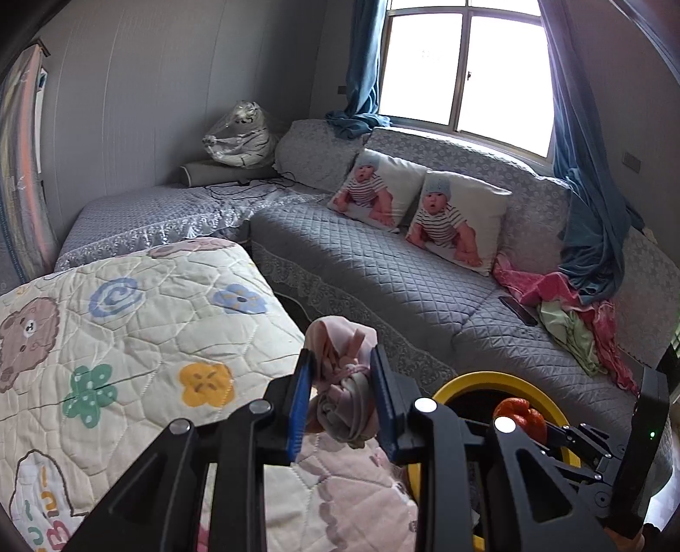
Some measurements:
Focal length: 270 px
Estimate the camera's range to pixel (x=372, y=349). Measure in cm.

Approximately 11.8 centimetres

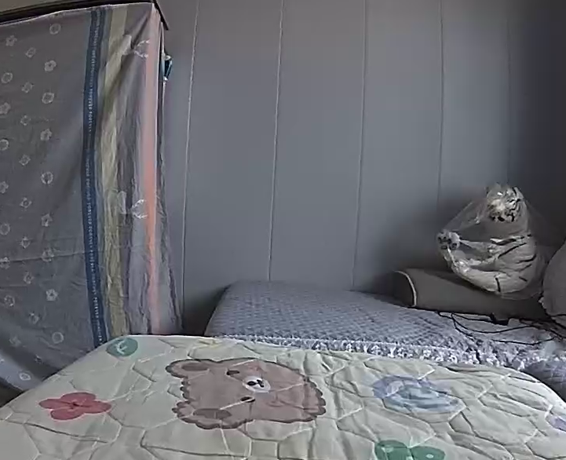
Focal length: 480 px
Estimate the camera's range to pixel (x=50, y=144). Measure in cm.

Approximately 161.3 centimetres

